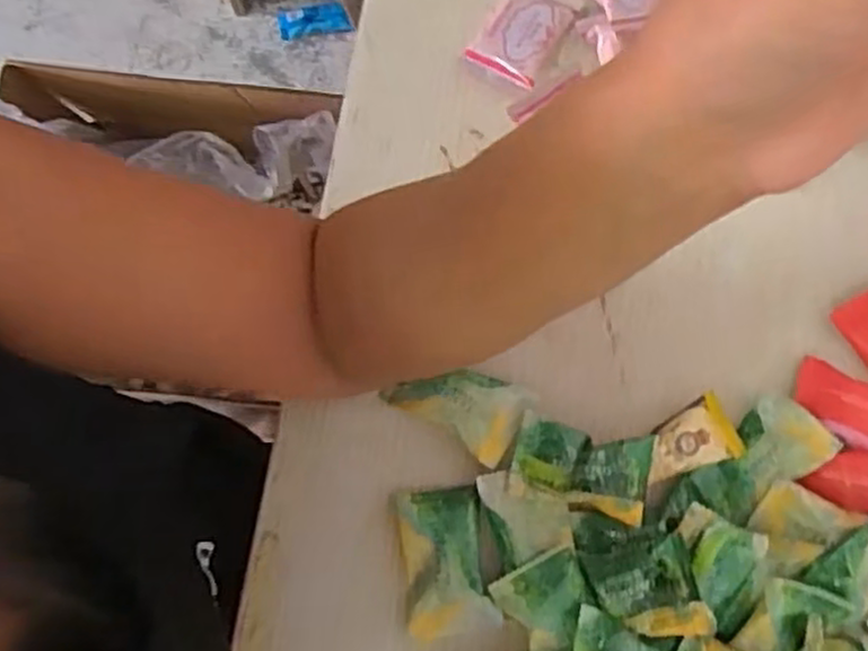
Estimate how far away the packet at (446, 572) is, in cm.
37.5
